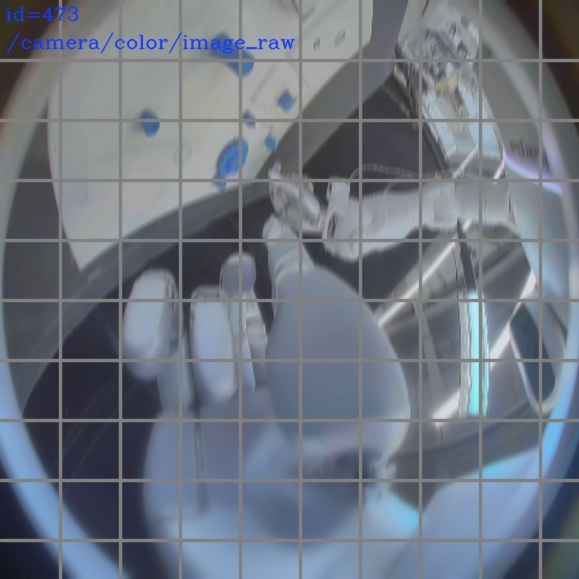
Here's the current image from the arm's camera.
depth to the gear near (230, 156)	213 mm
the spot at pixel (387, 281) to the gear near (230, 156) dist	1325 mm
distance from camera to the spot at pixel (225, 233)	739 mm
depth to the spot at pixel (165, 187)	163 mm
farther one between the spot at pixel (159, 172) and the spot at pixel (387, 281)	the spot at pixel (387, 281)
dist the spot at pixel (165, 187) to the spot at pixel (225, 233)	601 mm
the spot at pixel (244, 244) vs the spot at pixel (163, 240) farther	the spot at pixel (244, 244)
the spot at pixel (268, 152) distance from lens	331 mm
